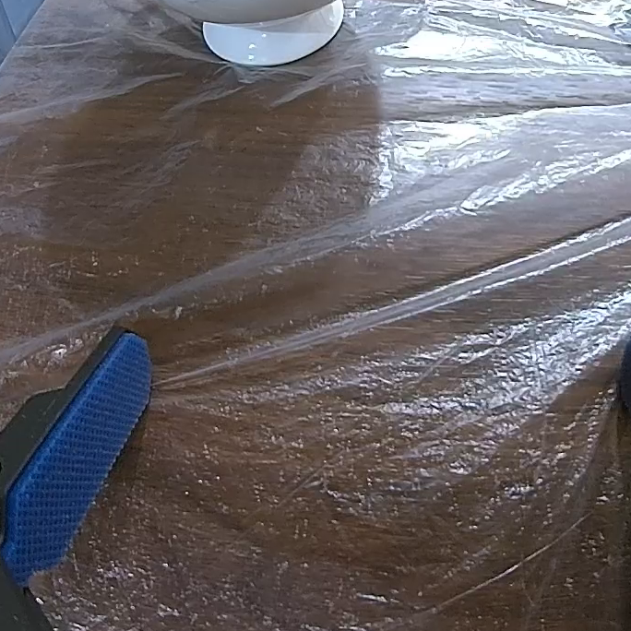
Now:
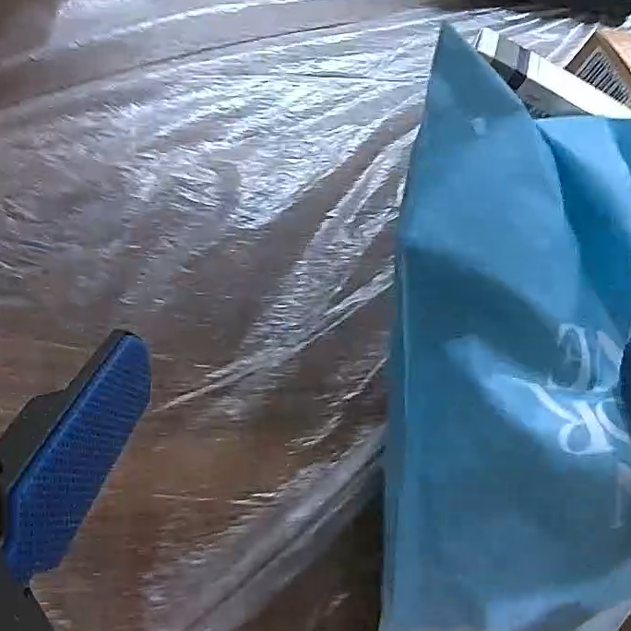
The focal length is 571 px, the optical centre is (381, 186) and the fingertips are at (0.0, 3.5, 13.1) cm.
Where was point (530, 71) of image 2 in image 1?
out of view
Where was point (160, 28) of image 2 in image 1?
[561, 179]
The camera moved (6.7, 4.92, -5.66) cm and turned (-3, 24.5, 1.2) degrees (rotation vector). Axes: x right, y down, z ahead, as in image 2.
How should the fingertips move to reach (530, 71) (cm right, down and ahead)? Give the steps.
In image 1: out of view, so can't triangulate
Depth by eye: about 17.1 cm
Right of the camera: about 4.6 cm
Down from the camera: about -3.6 cm
From the fingertips = (right, down, depth) - fingertips = (4.6, -3.6, 17.1) - (0.0, 3.5, 13.1) = (4.6, -7.1, 4.0) cm
Would closing now pinch that exact spot? no
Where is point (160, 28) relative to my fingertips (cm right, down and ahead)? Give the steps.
In image 1: (561, 179)
Lens distortion: too large to triangulate
Depth by eye: about 19.0 cm
Right of the camera: about -8.0 cm
Down from the camera: about -5.7 cm
From the fingertips = (right, down, depth) - fingertips = (-8.0, -5.7, 19.0) - (0.0, 3.5, 13.1) = (-8.0, -9.2, 5.9) cm
Would closing now pinch that exact spot? no
